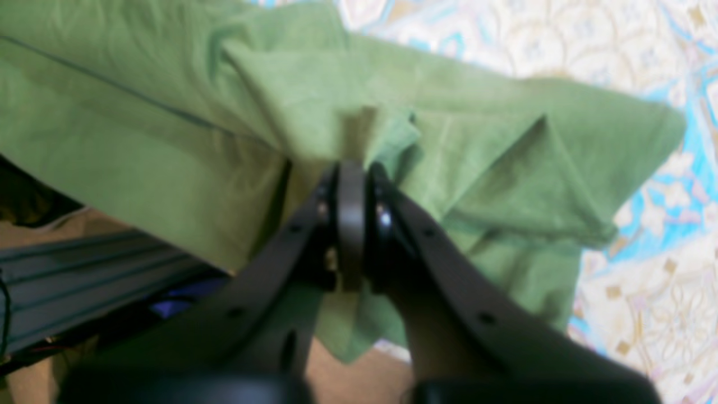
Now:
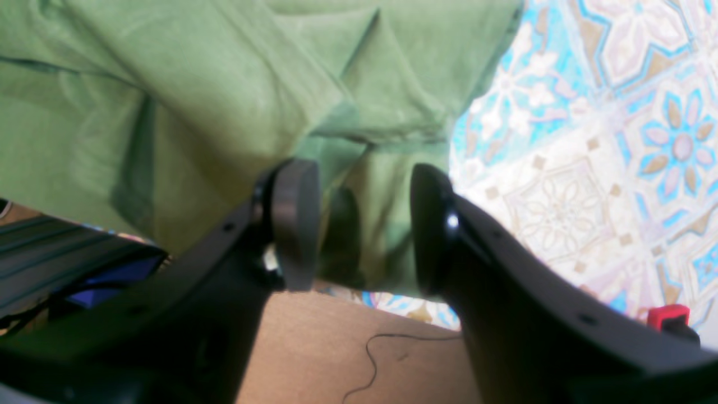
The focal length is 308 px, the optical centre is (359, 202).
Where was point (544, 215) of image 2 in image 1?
[669, 323]
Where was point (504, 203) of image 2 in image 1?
[627, 305]
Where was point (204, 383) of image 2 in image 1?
on the gripper
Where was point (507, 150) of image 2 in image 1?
[634, 248]
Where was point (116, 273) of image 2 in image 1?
[191, 289]
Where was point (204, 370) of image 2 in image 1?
on the gripper
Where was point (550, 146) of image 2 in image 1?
[683, 250]
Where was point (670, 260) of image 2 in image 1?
out of view
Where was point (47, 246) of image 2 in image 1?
[146, 258]
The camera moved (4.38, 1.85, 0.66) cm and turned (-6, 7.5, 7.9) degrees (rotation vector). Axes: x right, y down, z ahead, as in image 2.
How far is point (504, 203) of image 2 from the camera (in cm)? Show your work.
In image 1: (627, 305)
Lens distortion: small
With the camera's turn undone = (627, 305) rotated by (6, -7.5, -7.9) degrees = (566, 232)
Disparity in x = 566 - 504 = 62 px
Pixels from centre = 566 - 359 = 207 px
Depth = (focal length * move right - pixels from centre * move ahead) / disparity = (308 * 4.38 - 207 * 0.66) / 62 = (1349.04 - 136.62) / 62 = 1212.42 / 62 = 19.6 cm
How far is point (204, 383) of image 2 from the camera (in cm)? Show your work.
In image 1: it moves with the camera, so can't triangulate
Depth by eye ≈ 6.7 cm
